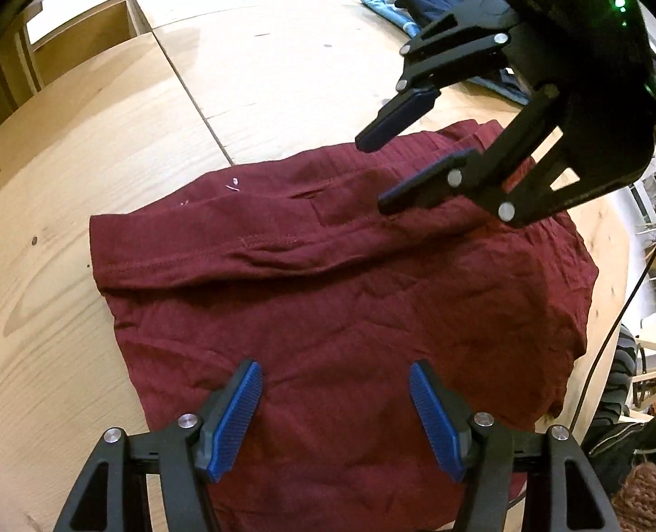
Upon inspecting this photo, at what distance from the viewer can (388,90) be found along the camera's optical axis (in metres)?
0.281

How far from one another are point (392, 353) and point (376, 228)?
77 mm

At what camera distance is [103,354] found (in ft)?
0.422

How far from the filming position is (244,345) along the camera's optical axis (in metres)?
0.145

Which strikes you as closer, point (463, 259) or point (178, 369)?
point (178, 369)

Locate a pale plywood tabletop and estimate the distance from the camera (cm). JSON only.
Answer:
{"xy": [259, 68], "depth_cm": 24.8}

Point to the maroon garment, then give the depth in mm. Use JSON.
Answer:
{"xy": [341, 300], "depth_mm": 164}

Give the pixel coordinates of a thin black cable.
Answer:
(620, 316)

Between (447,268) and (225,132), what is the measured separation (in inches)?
7.99

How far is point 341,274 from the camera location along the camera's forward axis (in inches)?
6.65

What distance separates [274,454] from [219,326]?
78 mm

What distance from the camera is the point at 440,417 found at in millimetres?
75

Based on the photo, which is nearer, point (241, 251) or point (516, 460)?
point (516, 460)

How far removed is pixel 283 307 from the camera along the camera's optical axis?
0.514 ft

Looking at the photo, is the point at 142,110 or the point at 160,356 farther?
the point at 142,110

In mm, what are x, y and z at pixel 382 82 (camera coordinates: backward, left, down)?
(-286, -63, -224)

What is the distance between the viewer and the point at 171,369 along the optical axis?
13.0 cm

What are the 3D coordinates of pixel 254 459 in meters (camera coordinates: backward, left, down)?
(-0.124, 0.041, 0.104)

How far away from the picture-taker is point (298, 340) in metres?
0.151

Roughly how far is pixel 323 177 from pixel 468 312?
0.441 feet
